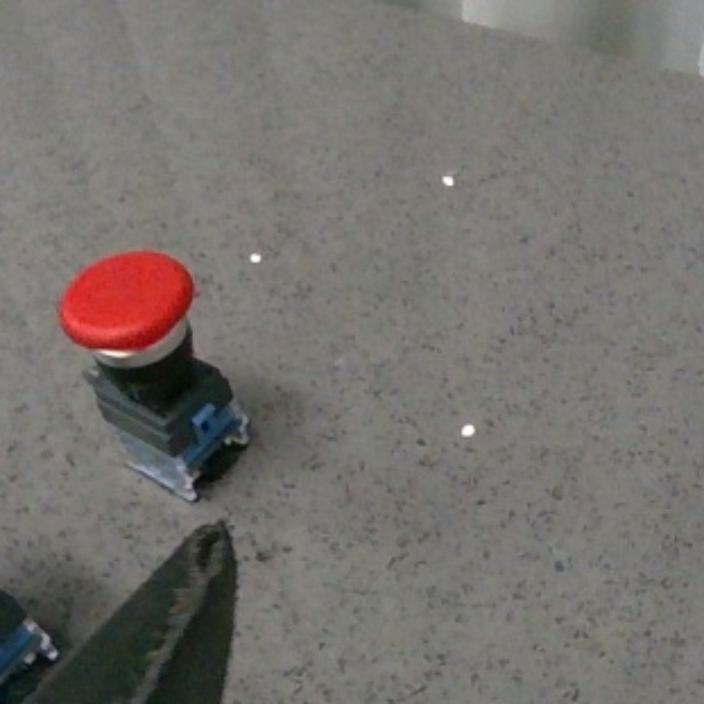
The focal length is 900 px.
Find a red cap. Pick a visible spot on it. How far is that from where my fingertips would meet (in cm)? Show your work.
Where the fingertips would meet: pixel (454, 547), depth ≈ 10.0 cm
Red cap: pixel (127, 299), depth ≈ 25.0 cm
Forward = object depth - fingertip depth = 25.0 - 10.0 = 15.0 cm
Right of the fingertips ≈ -7.9 cm
Down from the fingertips ≈ -3.5 cm
Distance = √(forward² + right² + down²) = √(15.0² + (-7.9)² + (-3.5)²) = 17.3 cm
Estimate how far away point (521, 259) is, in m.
0.372
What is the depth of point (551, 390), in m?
0.320
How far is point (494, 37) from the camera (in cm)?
50.9
